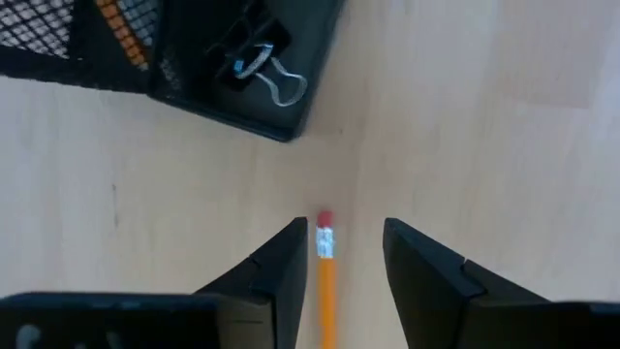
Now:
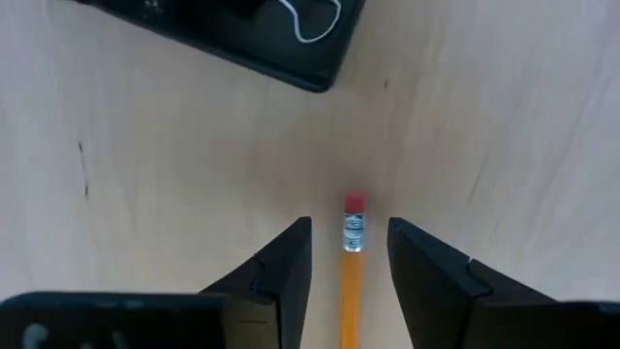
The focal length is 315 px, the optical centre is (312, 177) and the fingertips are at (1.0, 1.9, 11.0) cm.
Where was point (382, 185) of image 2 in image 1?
[343, 204]
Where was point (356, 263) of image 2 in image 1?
[330, 268]
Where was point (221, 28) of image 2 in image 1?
[221, 100]
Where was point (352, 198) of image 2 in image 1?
[322, 214]
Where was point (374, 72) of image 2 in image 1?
[331, 123]
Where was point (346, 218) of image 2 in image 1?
[319, 230]
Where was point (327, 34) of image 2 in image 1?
[299, 99]
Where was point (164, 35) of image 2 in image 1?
[179, 108]
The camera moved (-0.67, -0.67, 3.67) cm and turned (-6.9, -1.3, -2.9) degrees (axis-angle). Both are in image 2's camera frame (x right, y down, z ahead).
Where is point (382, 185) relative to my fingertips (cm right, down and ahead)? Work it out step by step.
In image 1: (343, 204)
Lens distortion: small
With the camera's turn undone = (343, 204) rotated by (6.9, 1.3, 2.9) degrees = (350, 168)
Parallax in x = 350 - 382 = -32 px
Pixels from centre = 350 - 312 = 38 px
Depth = (focal length · move right - pixels from centre · move ahead) / parallax = (315 · (-0.67) - 38 · 3.67) / (-32) = (-211.05 - 139.46) / (-32) = -350.51 / (-32) = 11.0 cm
Right of the camera = (x - centre x) · depth / focal length = (382 - 312) · 11.0 / 315 = 2.4 cm
Down from the camera = (y - centre y) · depth / focal length = (185 - 177) · 11.0 / 315 = 0.3 cm
From the fingertips = (right, down, depth) - fingertips = (2.4, 0.3, 11.0) - (1.0, 1.9, 11.0) = (1.4, -1.6, 0.0) cm
Would the fingertips close on that exact spot? maybe
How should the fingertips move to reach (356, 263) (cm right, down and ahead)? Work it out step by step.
In image 1: (330, 268)
Lens distortion: small
With the camera's turn undone = (330, 268) rotated by (6.9, 1.3, 2.9) degrees = (333, 229)
Parallax in y = 229 - 263 = -34 px
Pixels from centre = 229 - 177 = 52 px
Depth = (focal length · move down - pixels from centre · move ahead) / parallax = (315 · (-0.67) - 52 · 3.67) / (-34) = (-211.05 - 190.84) / (-34) = -401.89 / (-34) = 11.8 cm
Right of the camera = (x - centre x) · depth / focal length = (356 - 312) · 11.8 / 315 = 1.6 cm
Down from the camera = (y - centre y) · depth / focal length = (263 - 177) · 11.8 / 315 = 3.2 cm
From the fingertips = (right, down, depth) - fingertips = (1.6, 3.2, 11.8) - (1.0, 1.9, 11.0) = (0.6, 1.3, 0.8) cm
Would the fingertips close on that exact spot? maybe
